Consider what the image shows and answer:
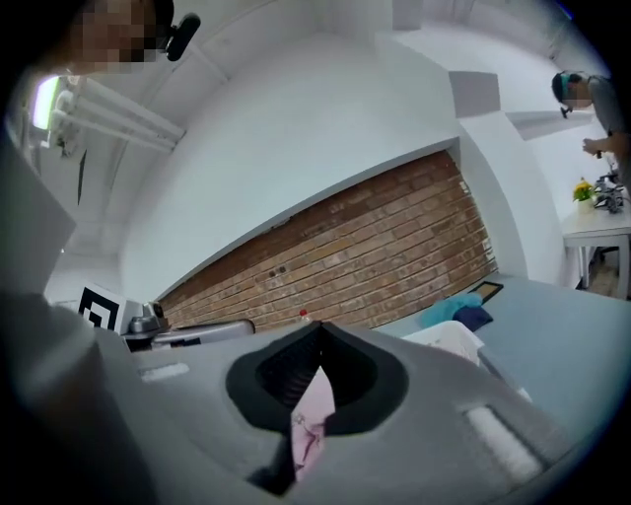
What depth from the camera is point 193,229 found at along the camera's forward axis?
0.826 meters

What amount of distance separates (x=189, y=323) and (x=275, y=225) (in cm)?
132.4

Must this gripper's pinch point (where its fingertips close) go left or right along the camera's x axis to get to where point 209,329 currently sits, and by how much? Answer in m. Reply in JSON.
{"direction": "left", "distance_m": 0.106}

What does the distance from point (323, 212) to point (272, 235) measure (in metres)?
0.312

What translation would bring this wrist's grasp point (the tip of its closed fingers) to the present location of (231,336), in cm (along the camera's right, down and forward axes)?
(-8.3, 3.8, 2.1)

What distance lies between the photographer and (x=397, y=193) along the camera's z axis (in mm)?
641

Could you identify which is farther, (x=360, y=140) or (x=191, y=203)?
(x=191, y=203)

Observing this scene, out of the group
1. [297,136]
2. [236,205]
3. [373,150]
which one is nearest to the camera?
[373,150]

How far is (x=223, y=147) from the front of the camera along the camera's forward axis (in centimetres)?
76.8

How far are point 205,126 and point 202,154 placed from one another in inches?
12.70

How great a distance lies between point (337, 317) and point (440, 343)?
0.568 metres

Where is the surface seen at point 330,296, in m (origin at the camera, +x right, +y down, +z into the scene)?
(0.060, 0.239, 0.723)

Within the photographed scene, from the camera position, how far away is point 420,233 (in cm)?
61.4

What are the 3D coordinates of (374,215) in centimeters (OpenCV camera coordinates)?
(26.0, -15.5, 67.1)

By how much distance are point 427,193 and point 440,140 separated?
25.4cm

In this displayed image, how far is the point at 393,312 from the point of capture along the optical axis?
25.24 inches

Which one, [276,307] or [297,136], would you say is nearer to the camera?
[297,136]

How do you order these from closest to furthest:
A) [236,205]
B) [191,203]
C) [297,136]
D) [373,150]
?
[373,150]
[297,136]
[236,205]
[191,203]

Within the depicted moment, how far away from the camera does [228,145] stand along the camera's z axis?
0.756 meters

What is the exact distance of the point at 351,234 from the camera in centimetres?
69.9

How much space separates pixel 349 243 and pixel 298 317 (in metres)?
0.482

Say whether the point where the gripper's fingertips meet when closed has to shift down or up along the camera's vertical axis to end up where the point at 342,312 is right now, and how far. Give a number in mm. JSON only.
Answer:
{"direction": "down", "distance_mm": 265}

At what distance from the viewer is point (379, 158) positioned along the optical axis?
53.5 cm

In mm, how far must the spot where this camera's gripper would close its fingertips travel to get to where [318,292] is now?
656

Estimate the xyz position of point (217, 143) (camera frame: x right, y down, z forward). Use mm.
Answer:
(-699, -724, 789)

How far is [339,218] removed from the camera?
0.714 metres

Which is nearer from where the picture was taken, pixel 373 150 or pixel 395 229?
pixel 373 150
